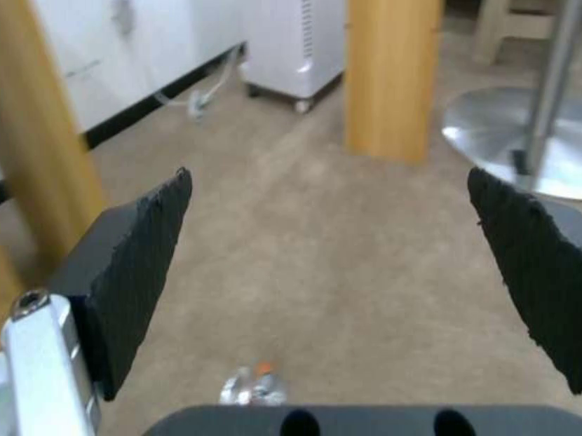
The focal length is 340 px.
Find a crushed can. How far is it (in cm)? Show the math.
Pixel: (253, 387)
Edges: (224, 384), (282, 384)
Size in the image = 282 − 224 = 58 px
Actual size ≈ 10.4 cm
Depth = focal length × actual size / size in the image = 340 × 10.4 / 58 = 61.0 cm
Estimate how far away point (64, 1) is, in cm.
105.9
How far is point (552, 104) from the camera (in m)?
0.968
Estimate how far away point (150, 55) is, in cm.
134.0
